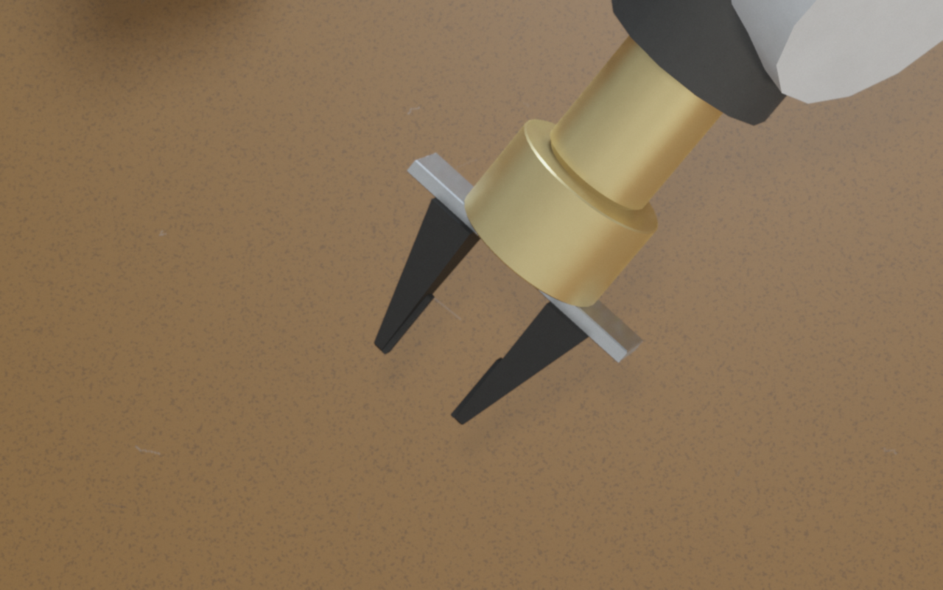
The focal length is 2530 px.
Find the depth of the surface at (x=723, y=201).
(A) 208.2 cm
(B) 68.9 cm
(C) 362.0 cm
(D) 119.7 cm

(D)

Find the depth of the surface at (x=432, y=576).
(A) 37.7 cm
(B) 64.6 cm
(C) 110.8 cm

(C)

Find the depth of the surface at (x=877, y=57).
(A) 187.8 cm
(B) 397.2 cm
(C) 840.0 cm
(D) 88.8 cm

(D)

